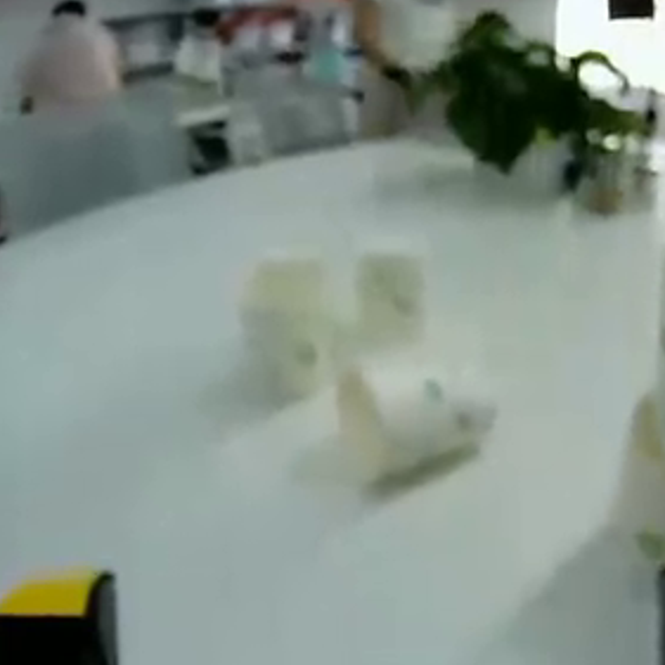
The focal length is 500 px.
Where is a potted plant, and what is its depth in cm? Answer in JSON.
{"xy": [521, 110], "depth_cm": 69.7}
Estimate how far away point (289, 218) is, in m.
0.75
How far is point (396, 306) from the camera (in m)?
0.42
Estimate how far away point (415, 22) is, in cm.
133.4
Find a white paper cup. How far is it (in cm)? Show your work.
Position in the image: (389, 275)
Opposite edges: (390, 249), (390, 344)
Apparent size = 344 - 249 = 95 px
Actual size ≈ 8.2 cm
Distance from the camera = focal length * actual size / apparent size = 500 * 8.2 / 95 = 43.2 cm
